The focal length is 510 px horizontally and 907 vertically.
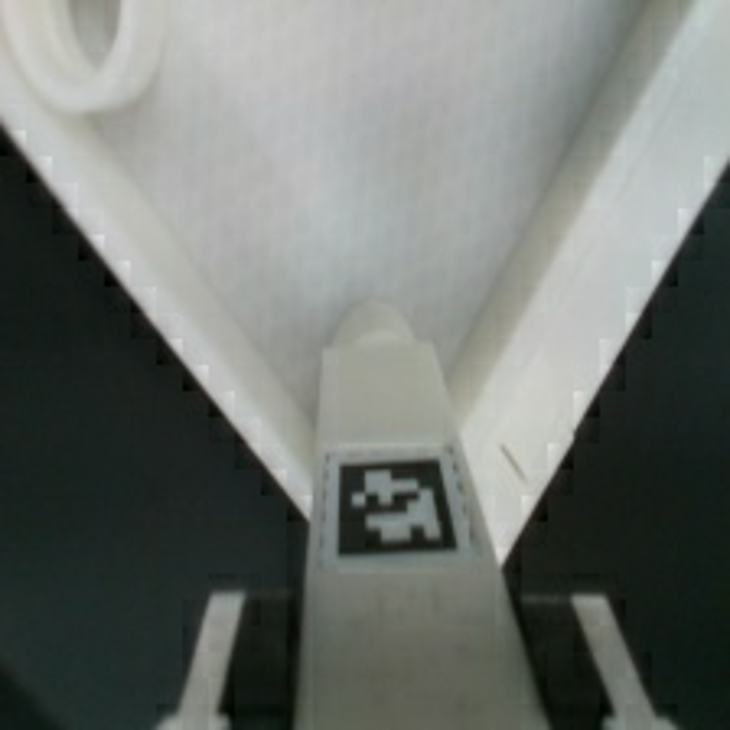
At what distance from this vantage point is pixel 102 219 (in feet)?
0.44

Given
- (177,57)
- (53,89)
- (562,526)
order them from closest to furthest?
(53,89) < (177,57) < (562,526)

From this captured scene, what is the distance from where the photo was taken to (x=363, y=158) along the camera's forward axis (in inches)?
6.42

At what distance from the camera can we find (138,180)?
0.16 m

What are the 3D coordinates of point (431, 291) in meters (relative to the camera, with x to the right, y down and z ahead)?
(0.021, -0.013, 0.172)

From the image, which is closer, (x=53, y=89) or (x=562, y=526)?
(x=53, y=89)

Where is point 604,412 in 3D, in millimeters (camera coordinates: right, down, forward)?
(85, 11, 187)

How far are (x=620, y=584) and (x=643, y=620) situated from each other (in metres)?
0.01

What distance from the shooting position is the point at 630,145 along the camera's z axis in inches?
5.65

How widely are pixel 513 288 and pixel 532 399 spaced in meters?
0.02

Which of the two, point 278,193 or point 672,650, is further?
point 672,650

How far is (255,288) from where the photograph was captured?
16.7 cm

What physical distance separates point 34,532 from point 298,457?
0.10m

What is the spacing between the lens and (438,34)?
159 millimetres

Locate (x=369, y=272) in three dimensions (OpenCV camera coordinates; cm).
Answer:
(0.0, -1.6, 16.9)

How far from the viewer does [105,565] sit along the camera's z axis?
181 millimetres

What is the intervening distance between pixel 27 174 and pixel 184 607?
0.10 m

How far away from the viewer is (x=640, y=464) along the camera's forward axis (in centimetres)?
19.2

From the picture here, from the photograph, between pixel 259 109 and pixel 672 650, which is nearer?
pixel 259 109

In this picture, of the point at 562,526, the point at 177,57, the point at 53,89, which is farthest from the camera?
the point at 562,526

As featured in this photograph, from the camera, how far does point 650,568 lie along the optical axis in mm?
200

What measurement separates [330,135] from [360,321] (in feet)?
0.11

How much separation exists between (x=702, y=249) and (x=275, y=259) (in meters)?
0.15
